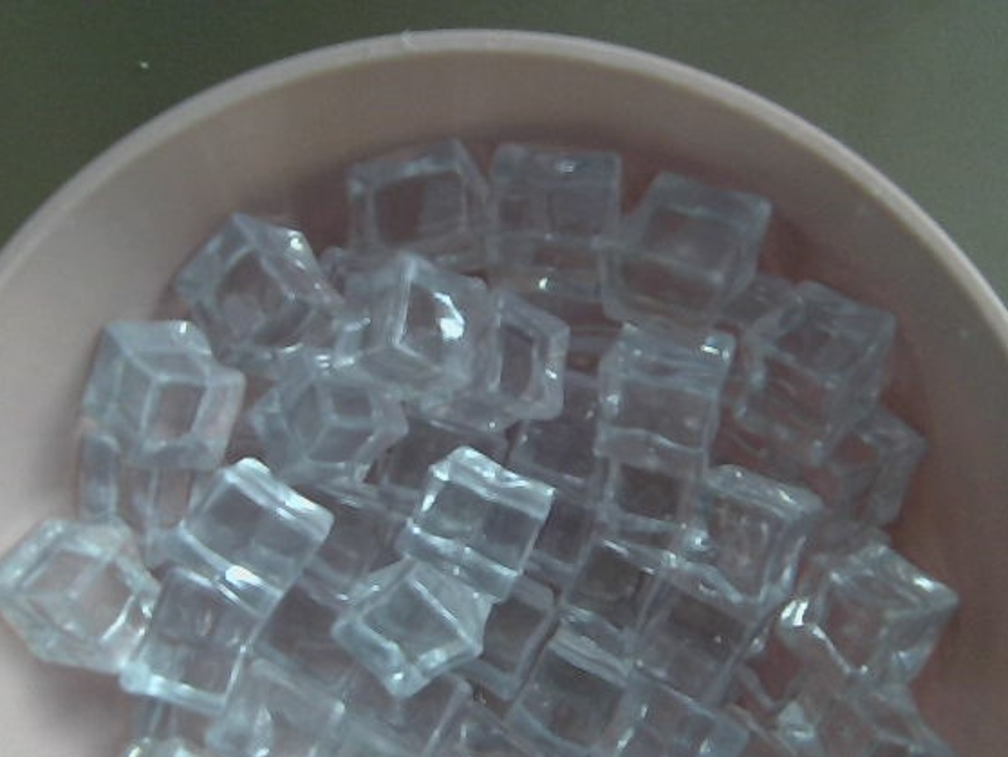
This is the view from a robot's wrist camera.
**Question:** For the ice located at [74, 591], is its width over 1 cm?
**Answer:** Yes

